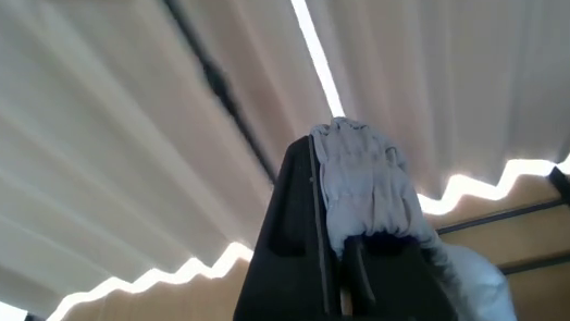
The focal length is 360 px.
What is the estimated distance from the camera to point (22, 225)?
3.545 ft

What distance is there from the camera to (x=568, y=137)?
97.3 cm

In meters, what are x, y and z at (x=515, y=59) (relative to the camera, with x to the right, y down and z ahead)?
(0.500, -0.220, 0.756)

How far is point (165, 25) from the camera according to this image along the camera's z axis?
0.659 meters

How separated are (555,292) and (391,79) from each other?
69.9 centimetres

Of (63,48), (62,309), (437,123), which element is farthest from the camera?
(62,309)

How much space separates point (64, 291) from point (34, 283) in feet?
0.375

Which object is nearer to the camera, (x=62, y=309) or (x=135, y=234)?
(x=135, y=234)

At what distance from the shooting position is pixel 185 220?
45.43 inches

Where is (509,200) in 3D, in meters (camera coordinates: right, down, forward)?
(0.691, 0.124, 1.068)

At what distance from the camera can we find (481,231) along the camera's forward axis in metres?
1.049

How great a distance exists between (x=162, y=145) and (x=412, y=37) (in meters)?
0.620

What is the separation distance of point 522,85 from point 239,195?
2.648ft

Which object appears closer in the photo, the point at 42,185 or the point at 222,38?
the point at 222,38

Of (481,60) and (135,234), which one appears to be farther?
(135,234)

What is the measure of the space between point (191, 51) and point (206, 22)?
0.641 ft

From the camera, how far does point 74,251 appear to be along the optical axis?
1.219 m

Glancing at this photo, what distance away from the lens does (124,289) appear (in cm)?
140.0

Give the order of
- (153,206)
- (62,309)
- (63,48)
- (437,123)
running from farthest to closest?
(62,309), (153,206), (437,123), (63,48)

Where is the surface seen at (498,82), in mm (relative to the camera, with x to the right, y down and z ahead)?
(493, -181, 805)

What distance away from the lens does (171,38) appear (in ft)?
2.254

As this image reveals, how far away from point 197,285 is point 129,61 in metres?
0.870

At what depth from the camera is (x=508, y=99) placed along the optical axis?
0.830 meters
